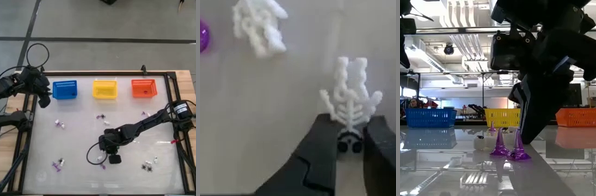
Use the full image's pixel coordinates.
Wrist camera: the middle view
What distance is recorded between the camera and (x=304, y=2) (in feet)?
0.34

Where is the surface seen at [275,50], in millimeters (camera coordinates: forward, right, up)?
(102, -7, 16)

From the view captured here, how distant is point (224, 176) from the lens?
114 millimetres

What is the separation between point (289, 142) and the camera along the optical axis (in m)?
0.11

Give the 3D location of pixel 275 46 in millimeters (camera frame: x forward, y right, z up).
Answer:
(101, -7, 17)

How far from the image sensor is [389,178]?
0.251ft

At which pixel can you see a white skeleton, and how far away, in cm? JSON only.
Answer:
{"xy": [349, 95], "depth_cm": 9.8}

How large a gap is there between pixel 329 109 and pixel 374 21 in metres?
0.03

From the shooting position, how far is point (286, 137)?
10.8 centimetres

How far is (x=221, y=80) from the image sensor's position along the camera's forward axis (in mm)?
113

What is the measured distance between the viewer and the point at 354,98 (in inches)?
3.84

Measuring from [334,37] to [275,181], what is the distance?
0.06 m

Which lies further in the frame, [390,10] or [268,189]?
[390,10]

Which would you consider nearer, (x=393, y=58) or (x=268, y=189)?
(x=268, y=189)

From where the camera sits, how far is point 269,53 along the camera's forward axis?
10.3 cm
